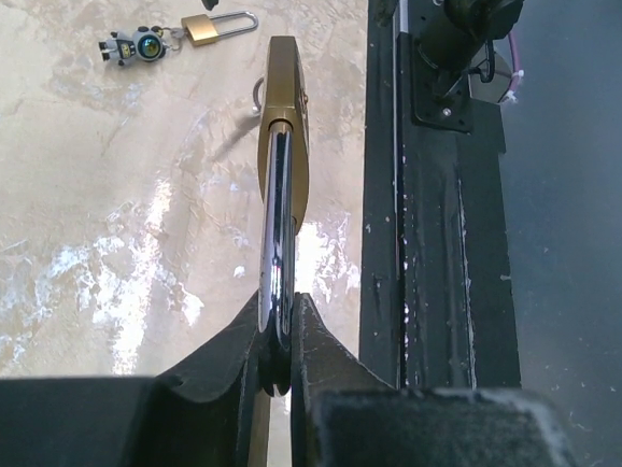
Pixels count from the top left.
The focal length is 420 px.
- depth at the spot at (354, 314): 0.36 m
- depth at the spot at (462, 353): 0.37 m
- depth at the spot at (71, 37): 0.38 m
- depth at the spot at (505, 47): 0.53 m
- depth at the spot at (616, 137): 0.52 m
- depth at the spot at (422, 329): 0.37 m
